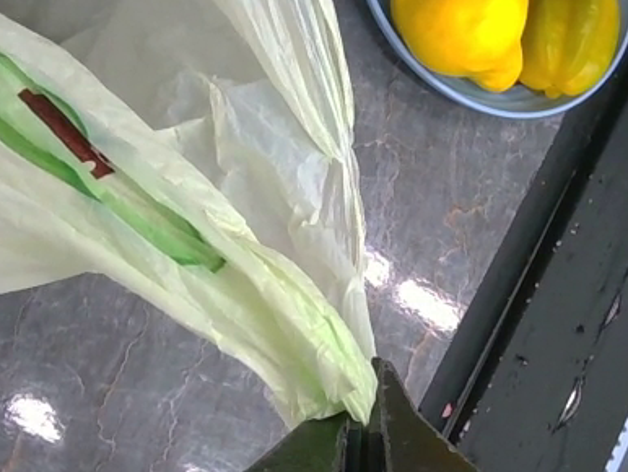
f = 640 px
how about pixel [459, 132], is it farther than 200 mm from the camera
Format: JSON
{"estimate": true}
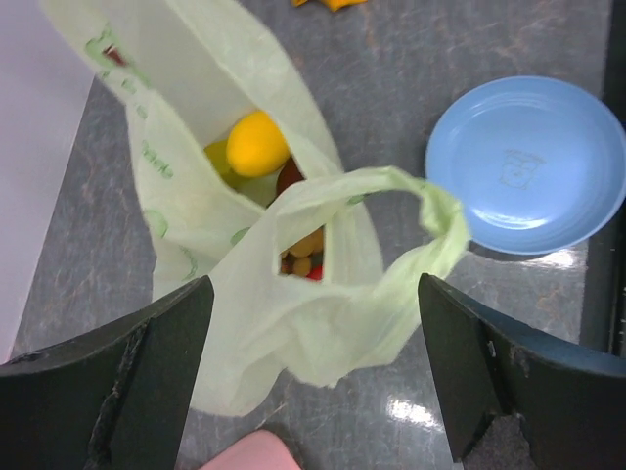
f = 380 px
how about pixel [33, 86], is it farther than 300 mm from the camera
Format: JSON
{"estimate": true}
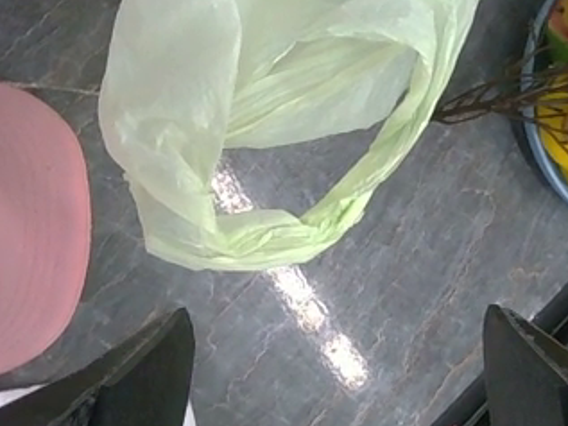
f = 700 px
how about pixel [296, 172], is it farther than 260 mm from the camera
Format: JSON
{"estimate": true}
